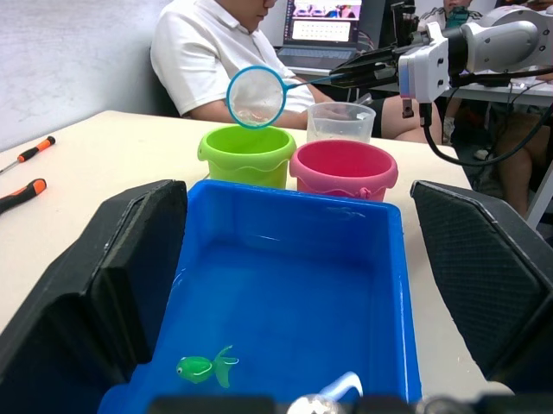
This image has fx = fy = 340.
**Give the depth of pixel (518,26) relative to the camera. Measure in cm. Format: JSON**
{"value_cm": 30.1}

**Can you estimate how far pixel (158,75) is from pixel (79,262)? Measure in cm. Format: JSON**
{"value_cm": 90.8}

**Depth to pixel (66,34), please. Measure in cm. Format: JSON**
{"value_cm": 68.7}

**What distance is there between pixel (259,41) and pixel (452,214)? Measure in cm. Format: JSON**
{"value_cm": 110.6}

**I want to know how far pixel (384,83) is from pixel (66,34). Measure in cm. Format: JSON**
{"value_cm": 66.9}

